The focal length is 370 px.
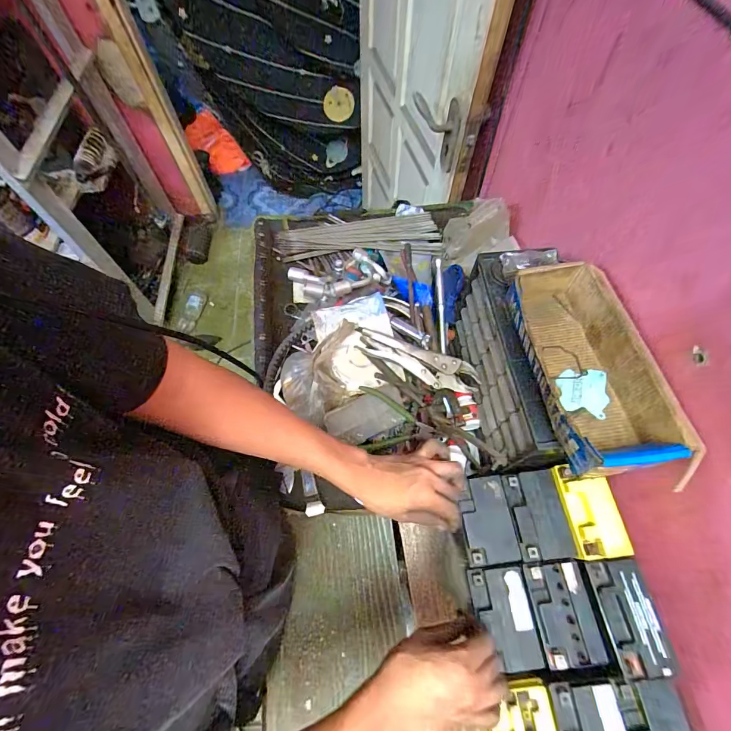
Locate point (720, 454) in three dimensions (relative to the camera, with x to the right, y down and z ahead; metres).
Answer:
(0.381, 0.095, 0.395)

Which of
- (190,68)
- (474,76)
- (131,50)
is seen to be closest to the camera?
(474,76)

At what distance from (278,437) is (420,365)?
27.0 centimetres

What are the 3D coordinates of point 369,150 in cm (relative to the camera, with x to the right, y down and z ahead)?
(1.8, -87.1, 149.6)

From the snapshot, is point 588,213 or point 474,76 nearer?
point 588,213

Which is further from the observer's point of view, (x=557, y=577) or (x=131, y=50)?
(x=131, y=50)

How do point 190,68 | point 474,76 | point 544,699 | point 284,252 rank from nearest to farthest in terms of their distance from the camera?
1. point 544,699
2. point 474,76
3. point 284,252
4. point 190,68

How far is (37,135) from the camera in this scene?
1189 millimetres

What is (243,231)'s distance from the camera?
71.58 inches

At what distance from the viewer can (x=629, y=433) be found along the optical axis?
1.357 ft

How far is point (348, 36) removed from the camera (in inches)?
47.98

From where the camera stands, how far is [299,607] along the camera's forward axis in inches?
21.12

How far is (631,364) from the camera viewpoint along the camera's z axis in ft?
1.373

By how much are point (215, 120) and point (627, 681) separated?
2.202 meters

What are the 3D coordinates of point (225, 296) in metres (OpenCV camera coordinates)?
(-0.657, -0.324, 1.734)

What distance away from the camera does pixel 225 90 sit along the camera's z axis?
1.528 meters

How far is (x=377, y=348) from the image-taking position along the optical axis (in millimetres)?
613

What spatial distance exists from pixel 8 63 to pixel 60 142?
0.205 metres

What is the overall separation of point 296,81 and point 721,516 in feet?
5.967

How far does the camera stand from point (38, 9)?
999 millimetres

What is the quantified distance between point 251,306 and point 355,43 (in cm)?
106.6

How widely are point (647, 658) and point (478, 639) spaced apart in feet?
0.674

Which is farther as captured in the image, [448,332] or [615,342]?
[448,332]
